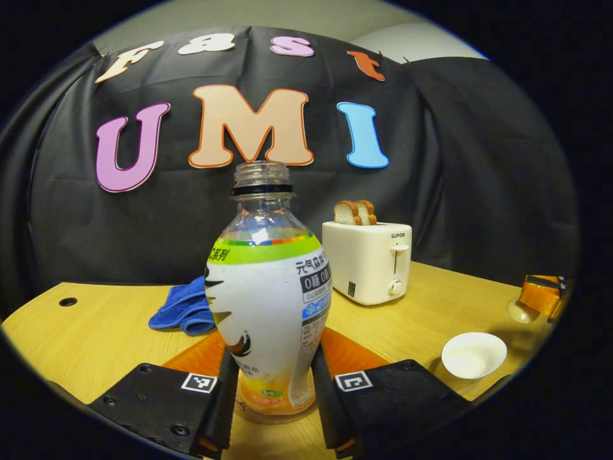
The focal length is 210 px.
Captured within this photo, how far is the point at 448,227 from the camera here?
34.53 inches

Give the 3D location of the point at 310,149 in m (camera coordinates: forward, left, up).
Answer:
(0.622, -0.018, 0.296)

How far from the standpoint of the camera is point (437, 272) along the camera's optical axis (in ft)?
1.788

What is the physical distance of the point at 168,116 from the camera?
43.1cm

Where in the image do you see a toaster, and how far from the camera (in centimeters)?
[368, 262], 36.8 centimeters

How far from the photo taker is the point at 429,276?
1.718 ft

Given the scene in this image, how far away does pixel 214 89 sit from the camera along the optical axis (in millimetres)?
451

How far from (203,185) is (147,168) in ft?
0.641

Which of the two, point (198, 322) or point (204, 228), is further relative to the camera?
point (204, 228)

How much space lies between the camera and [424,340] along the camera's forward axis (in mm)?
229

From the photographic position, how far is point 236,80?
48.7 cm

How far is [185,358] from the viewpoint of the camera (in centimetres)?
7.3

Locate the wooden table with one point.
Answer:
(90, 333)

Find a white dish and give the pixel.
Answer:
[474, 355]

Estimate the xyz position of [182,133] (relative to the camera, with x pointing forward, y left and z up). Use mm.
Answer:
(460, 354, 333)

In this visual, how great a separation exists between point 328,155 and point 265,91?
33.5 cm

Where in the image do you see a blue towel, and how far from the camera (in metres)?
(186, 306), 0.260 metres

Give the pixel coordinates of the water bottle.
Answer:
(267, 301)

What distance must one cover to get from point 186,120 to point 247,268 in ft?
2.101

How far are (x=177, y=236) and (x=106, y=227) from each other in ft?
0.875

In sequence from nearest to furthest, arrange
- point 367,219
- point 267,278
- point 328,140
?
point 267,278 < point 367,219 < point 328,140

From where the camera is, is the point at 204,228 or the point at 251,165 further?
the point at 204,228
